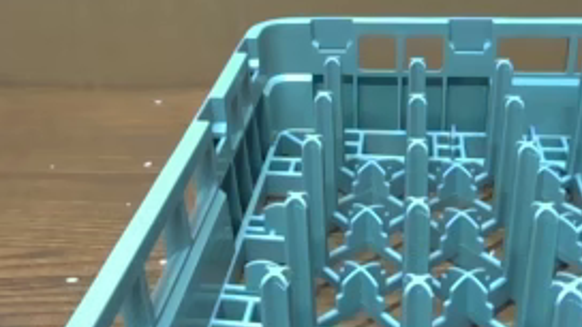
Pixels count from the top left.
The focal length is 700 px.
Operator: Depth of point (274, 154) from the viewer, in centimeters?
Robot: about 49.0cm
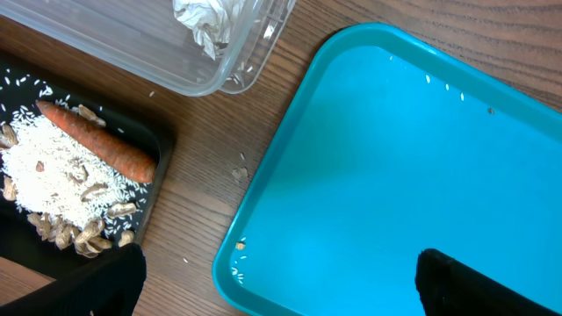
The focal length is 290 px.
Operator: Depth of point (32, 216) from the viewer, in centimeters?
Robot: about 30.2cm
